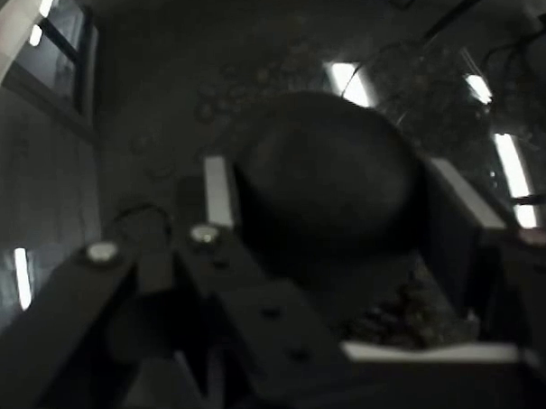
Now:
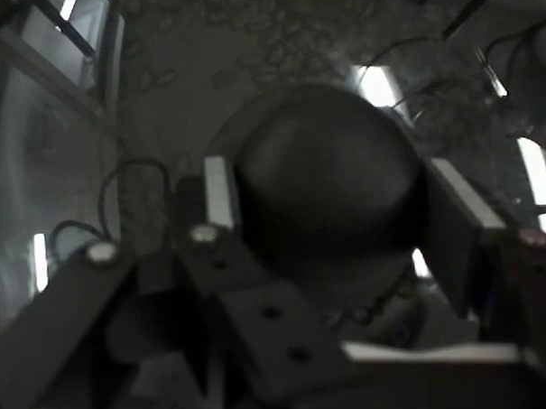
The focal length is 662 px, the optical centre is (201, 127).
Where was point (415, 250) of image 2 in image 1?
moved
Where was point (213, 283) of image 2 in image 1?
on the gripper
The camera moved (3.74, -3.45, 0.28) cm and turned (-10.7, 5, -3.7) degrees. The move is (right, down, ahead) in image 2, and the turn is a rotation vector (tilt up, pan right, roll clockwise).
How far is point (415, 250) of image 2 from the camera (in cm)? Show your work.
Match in image 1: it moved, so can't triangulate
Estimated depth ≈ 16.3 cm
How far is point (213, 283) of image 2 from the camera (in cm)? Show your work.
Match in image 1: it moves with the camera, so can't triangulate
Estimated depth ≈ 10.9 cm
